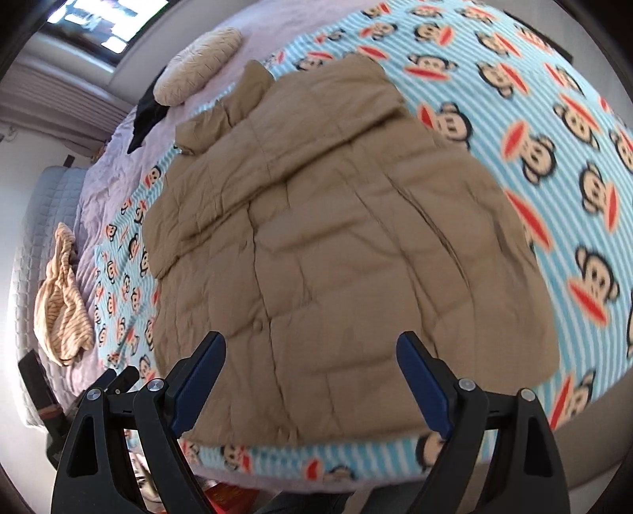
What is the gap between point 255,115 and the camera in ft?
1.05

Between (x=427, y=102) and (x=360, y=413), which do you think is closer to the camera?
(x=360, y=413)

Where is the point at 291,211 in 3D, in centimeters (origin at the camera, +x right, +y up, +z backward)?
(-2.2, 6.8, -27.7)

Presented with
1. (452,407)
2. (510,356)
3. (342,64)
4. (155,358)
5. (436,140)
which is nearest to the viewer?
(452,407)

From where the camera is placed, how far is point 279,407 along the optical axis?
0.22m

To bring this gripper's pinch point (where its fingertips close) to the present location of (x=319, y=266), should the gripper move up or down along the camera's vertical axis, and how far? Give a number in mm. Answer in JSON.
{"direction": "up", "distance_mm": 40}

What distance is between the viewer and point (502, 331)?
0.512ft

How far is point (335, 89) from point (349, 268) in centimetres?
24.1

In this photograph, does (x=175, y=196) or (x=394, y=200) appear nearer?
(x=394, y=200)

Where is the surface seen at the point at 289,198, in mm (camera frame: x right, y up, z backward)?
(-25, 87, -287)

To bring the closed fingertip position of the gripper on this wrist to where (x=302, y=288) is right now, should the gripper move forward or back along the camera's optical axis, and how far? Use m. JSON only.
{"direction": "forward", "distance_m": 0.114}

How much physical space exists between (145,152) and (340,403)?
0.93m

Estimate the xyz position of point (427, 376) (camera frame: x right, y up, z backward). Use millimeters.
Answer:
(44, -40, -77)

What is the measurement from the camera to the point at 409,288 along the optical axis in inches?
7.74

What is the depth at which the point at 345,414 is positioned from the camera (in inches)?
7.69

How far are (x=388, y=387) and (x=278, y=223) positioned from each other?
8.29 inches

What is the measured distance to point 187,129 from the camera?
38.1 centimetres

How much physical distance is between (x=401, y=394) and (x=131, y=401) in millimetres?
195

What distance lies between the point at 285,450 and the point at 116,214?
0.82m

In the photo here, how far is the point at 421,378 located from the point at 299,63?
539 millimetres

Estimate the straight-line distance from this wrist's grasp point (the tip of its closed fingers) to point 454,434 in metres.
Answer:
0.09

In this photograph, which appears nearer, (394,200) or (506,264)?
(506,264)

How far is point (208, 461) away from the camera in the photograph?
0.955 feet

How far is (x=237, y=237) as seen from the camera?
31.6 cm

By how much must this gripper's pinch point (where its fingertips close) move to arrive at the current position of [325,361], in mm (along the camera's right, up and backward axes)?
(13, -48, -85)

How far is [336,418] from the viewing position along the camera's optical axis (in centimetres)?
19.8

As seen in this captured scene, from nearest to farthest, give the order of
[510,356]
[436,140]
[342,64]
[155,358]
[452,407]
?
1. [452,407]
2. [510,356]
3. [436,140]
4. [342,64]
5. [155,358]
